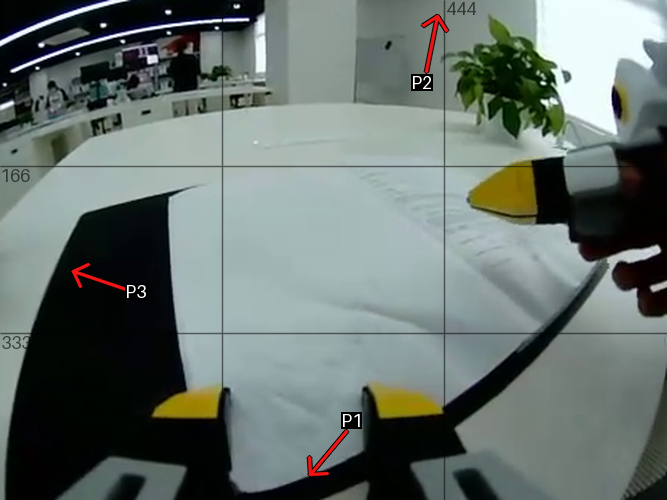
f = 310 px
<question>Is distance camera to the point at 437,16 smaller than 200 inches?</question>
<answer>yep</answer>
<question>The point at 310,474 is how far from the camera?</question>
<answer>approx. 3.5 inches</answer>
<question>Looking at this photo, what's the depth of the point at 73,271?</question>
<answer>approx. 6.9 inches</answer>
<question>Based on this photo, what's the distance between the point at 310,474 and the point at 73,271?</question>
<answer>approx. 8.8 inches</answer>
